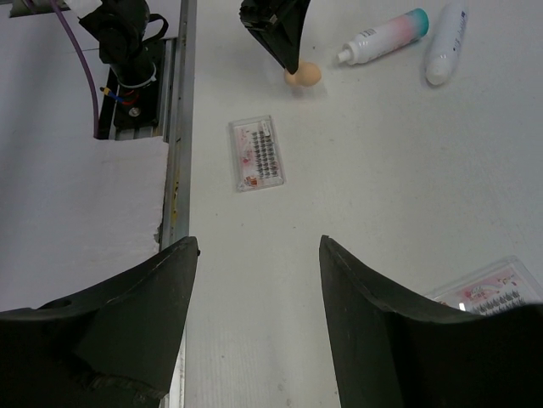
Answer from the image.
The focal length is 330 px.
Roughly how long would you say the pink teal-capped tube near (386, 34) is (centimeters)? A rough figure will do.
Best guess, 16 cm.
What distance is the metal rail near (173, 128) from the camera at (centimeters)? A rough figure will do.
It's 51 cm away.
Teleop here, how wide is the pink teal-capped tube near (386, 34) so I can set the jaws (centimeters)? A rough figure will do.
Roughly 4 cm.
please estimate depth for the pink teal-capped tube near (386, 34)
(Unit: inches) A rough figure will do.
About 20 in from the camera.
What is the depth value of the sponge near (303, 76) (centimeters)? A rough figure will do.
About 48 cm from the camera.
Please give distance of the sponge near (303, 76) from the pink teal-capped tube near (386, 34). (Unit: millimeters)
They're about 154 mm apart.
